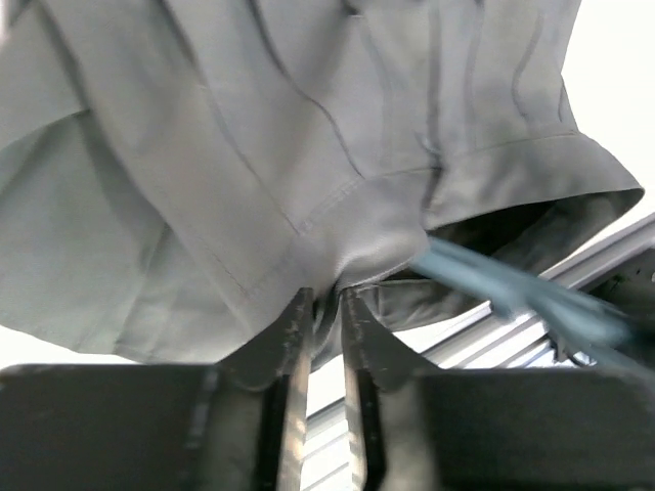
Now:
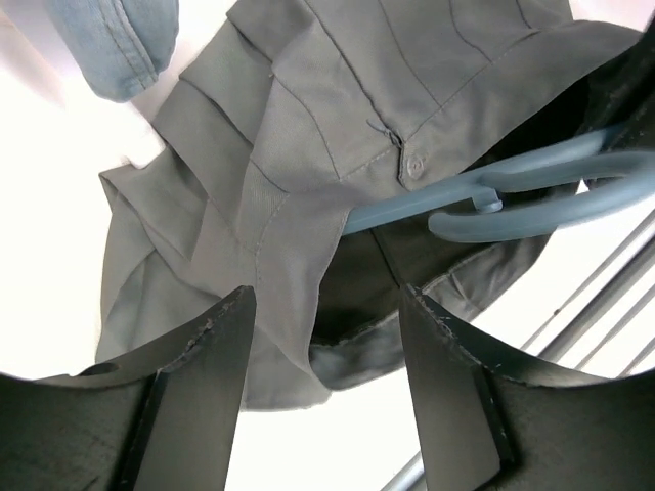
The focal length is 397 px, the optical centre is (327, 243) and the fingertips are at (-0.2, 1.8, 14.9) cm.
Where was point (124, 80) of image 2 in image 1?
out of view
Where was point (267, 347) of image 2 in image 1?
[171, 290]
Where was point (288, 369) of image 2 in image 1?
[185, 322]
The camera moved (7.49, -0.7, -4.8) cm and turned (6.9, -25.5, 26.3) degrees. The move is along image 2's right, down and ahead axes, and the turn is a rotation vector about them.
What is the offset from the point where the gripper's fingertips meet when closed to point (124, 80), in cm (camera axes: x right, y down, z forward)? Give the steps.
Same point in image 1: out of view, so can't triangulate
Depth by eye ≈ 20.0 cm
Right of the camera = (x − centre x) × depth ÷ focal length = (124 − 327) × 20.0 ÷ 397 = -10.2 cm
Down from the camera = (y − centre y) × depth ÷ focal length = (80 − 243) × 20.0 ÷ 397 = -8.2 cm
From the fingertips = (right, down, depth) − fingertips = (-10.2, -8.2, 20.0) − (-0.2, 1.8, 14.9) = (-10.0, -10.0, 5.1) cm
Is that point where the fingertips would close? no
